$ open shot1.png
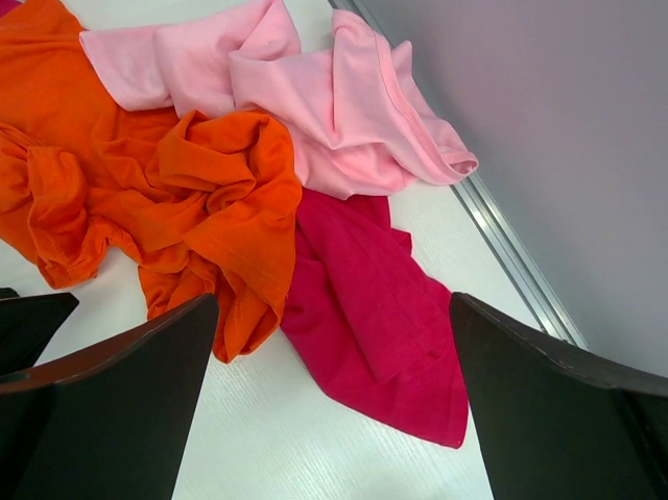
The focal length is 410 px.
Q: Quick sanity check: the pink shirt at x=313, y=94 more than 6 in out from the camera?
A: yep
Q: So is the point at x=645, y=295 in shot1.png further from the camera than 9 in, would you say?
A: yep
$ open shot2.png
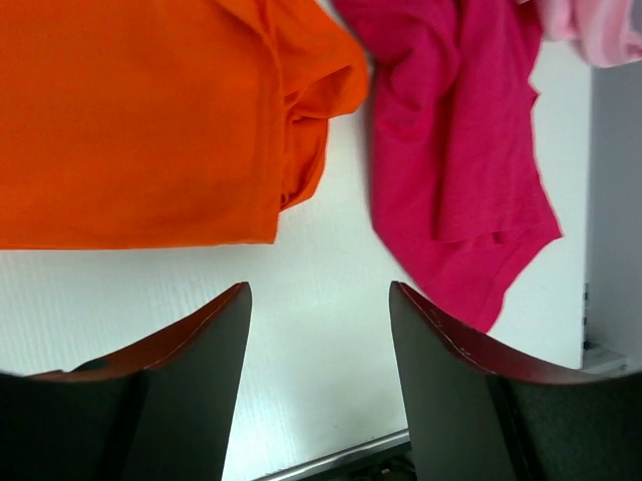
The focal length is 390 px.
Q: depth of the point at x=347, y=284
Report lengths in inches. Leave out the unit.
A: 12.5
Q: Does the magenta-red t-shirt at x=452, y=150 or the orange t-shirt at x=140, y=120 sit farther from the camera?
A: magenta-red t-shirt
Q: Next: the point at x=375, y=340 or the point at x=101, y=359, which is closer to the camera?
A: point at x=101, y=359
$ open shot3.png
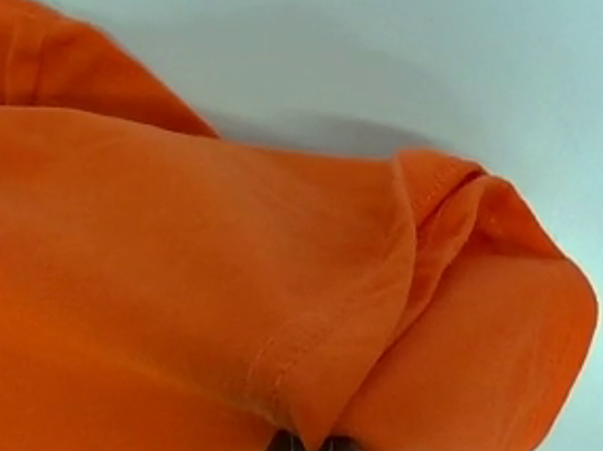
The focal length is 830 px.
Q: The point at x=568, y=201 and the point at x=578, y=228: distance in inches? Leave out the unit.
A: 0.5
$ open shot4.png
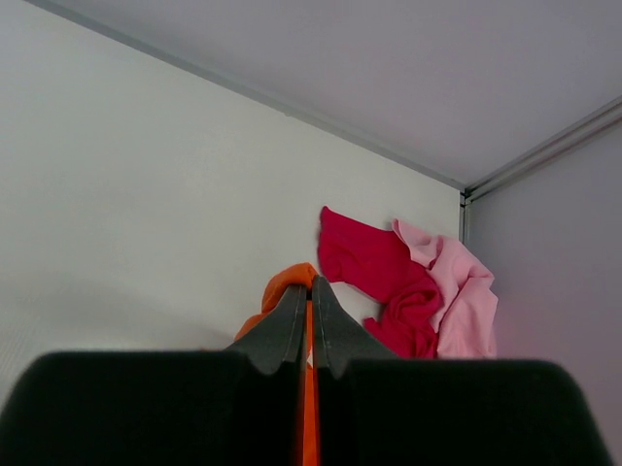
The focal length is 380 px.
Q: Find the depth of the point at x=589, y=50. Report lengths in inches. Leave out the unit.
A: 20.7
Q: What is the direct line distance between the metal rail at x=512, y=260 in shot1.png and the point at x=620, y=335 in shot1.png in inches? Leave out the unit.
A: 5.4
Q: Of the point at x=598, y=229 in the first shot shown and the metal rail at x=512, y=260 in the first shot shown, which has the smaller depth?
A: point at x=598, y=229 in the first shot shown
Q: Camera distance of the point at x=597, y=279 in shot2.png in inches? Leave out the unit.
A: 17.8
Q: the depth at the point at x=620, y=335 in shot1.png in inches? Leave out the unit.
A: 17.2
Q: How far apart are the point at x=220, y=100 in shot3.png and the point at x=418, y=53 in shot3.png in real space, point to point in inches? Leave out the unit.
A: 3.1
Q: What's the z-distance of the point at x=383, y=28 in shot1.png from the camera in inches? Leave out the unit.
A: 19.5
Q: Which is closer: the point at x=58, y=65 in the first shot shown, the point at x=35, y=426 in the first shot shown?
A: point at x=35, y=426 in the first shot shown
